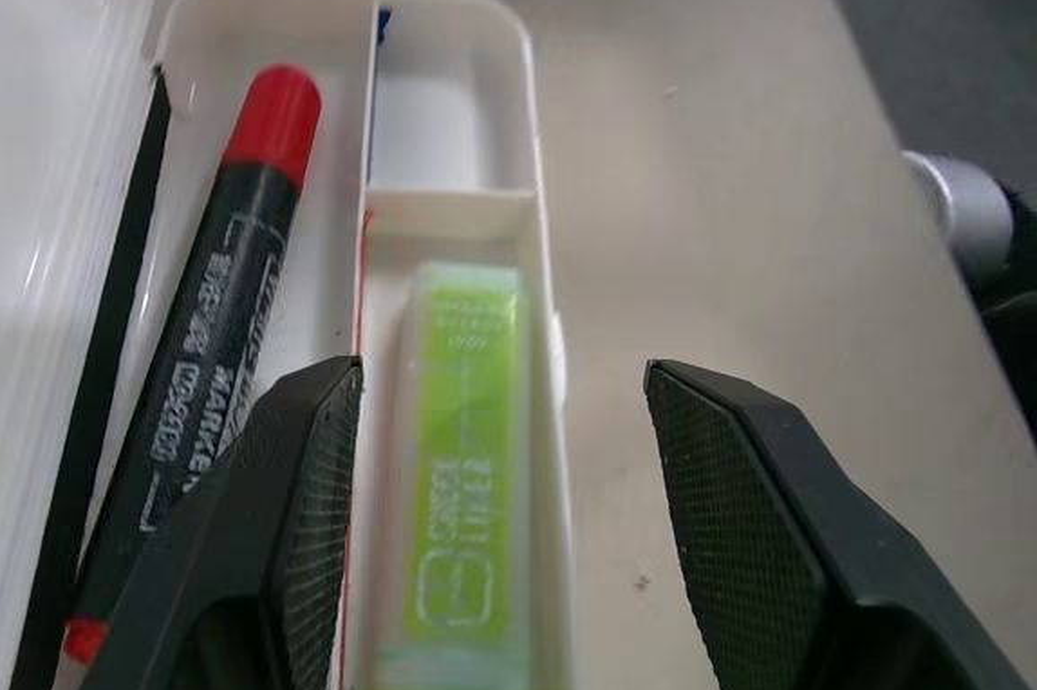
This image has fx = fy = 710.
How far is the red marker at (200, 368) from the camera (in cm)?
12.1
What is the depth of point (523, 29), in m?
0.170
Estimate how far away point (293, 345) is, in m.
0.141
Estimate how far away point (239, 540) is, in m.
0.061
